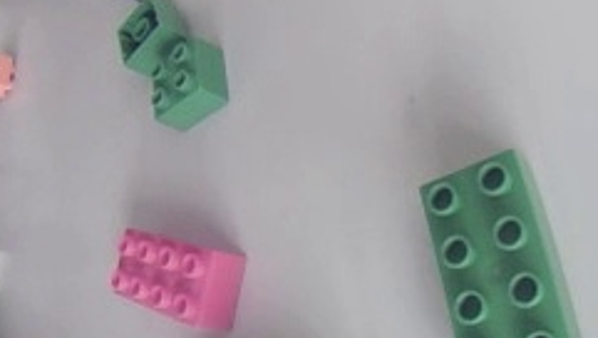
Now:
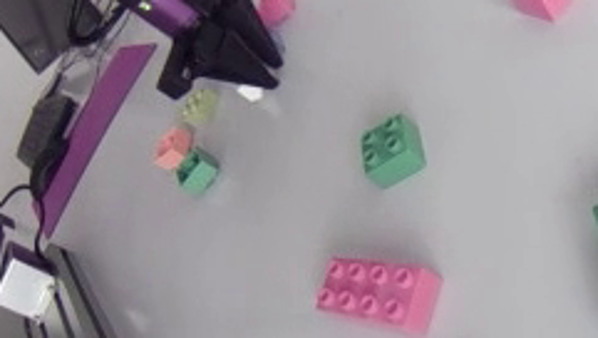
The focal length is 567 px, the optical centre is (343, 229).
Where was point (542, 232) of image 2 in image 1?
[362, 203]
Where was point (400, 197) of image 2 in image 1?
[199, 144]
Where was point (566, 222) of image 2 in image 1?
[395, 189]
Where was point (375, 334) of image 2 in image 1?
[181, 320]
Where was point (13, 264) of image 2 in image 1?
out of view
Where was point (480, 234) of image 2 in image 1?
[287, 200]
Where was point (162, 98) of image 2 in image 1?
out of view
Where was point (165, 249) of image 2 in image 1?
out of view
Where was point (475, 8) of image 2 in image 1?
out of view
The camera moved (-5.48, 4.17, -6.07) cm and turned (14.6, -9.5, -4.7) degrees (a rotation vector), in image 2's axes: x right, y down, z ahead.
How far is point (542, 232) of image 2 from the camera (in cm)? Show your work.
Match in image 1: (362, 203)
Lens distortion: too large to triangulate
Depth by eye ≈ 25.3 cm
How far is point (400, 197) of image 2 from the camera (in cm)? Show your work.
Match in image 1: (199, 144)
Lens distortion: small
Corrected for the turn = (199, 144) rotated by (-14.6, 9.5, 4.7) degrees = (298, 282)
Disparity in x = 298 − 400 = -102 px
Pixels from centre = 298 − 343 = -45 px
Depth = (focal length × move right − pixels from centre × move ahead) ÷ disparity = (567 × (-5.48) − (-45) × (-6.07)) ÷ (-102) = (-3107.16 − 273.15) ÷ (-102) = -3380.31 ÷ (-102) = 33.1 cm
